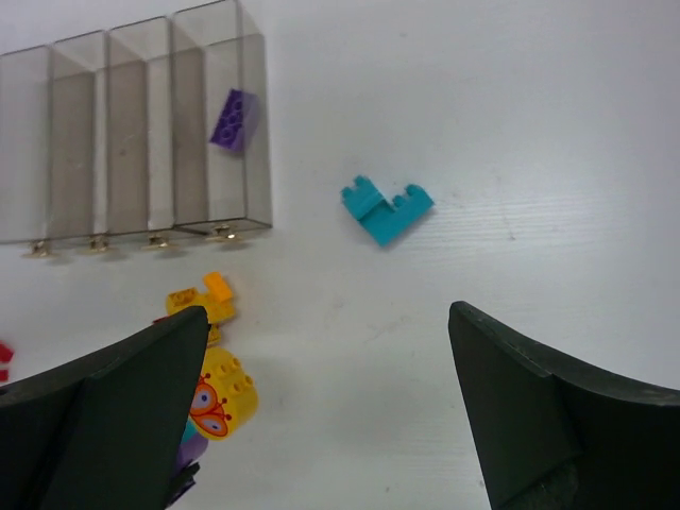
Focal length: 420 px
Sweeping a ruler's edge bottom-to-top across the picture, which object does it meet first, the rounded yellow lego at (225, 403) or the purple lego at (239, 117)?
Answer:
the rounded yellow lego
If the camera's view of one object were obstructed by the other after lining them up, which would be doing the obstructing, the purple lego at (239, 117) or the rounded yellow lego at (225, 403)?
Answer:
the rounded yellow lego
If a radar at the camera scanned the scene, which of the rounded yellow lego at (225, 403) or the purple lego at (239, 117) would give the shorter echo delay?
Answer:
the rounded yellow lego
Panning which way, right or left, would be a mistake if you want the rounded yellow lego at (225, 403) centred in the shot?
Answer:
right
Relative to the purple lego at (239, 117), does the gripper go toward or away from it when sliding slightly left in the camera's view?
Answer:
toward
